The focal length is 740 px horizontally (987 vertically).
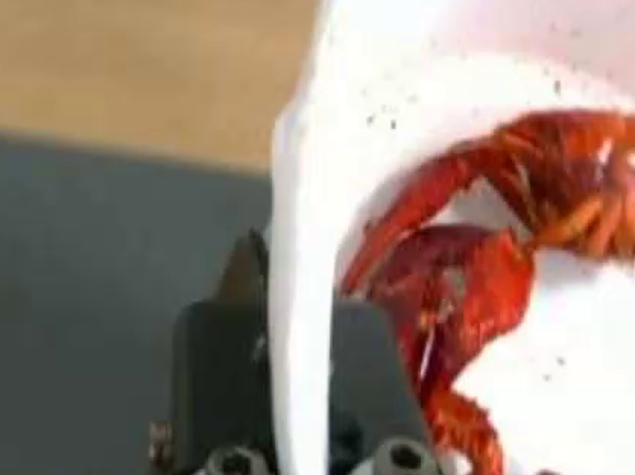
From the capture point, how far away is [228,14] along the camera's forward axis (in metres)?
0.465

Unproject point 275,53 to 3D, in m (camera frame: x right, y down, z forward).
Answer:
(-0.027, -0.085, 0.467)

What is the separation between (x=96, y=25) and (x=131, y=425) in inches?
7.44

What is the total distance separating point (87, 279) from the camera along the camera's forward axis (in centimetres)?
33.7

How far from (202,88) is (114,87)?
0.053 m

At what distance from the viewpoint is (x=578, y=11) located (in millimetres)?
217

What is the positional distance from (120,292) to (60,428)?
6.1 cm

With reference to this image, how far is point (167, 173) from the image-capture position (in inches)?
15.20

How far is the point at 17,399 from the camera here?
29.6 centimetres

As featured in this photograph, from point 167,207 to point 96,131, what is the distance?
5.0 centimetres

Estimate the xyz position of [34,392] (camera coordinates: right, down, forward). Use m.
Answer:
(-0.121, 0.050, 0.302)

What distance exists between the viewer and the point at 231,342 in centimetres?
12.8

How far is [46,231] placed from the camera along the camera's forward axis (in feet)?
1.110

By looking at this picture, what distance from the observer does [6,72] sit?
37.3cm

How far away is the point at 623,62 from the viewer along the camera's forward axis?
0.226 metres

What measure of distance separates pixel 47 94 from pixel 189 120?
7.8 centimetres

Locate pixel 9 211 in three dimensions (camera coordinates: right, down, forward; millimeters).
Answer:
(-146, -10, 335)
